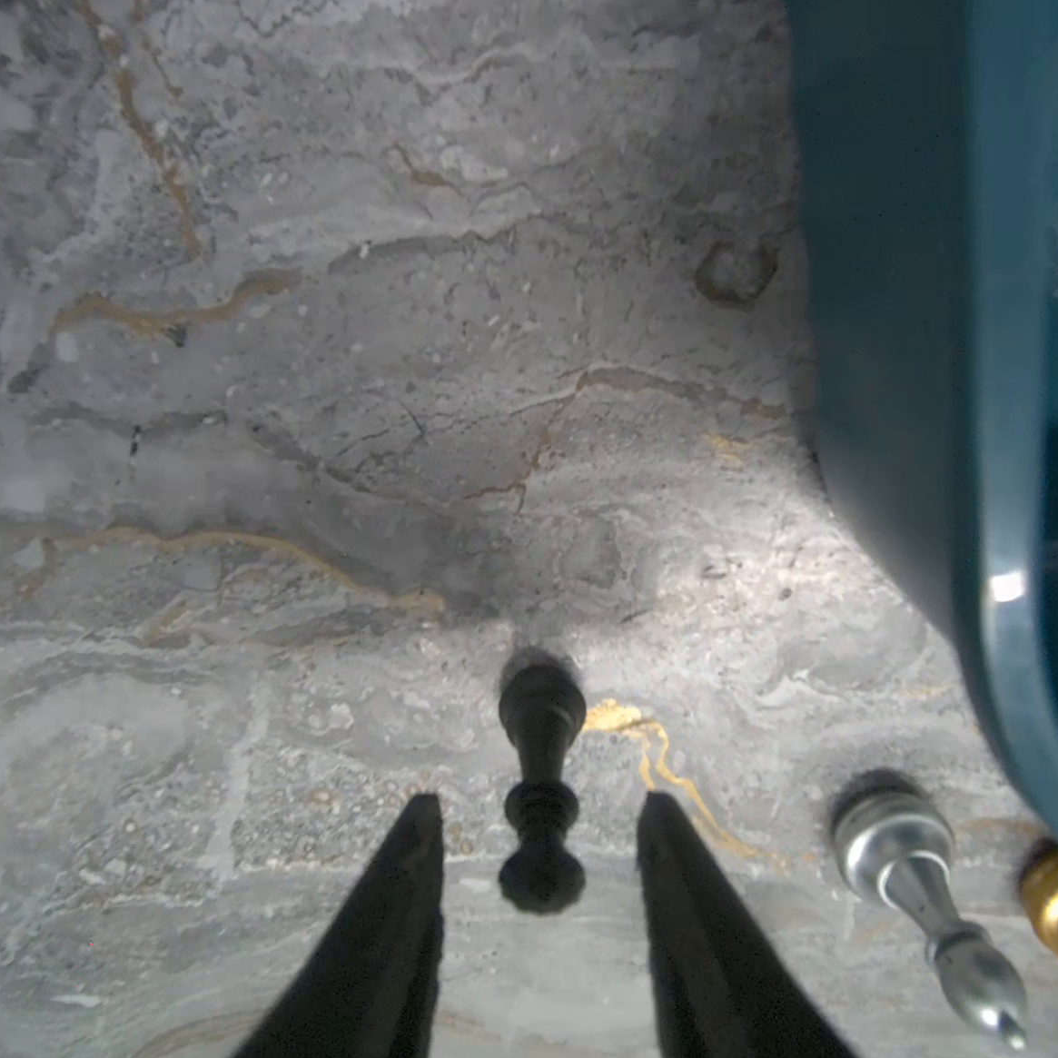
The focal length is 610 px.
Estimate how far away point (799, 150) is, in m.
0.10
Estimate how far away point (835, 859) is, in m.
0.14
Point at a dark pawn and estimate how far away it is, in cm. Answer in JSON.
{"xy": [543, 709], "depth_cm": 12.1}
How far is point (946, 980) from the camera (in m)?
0.11
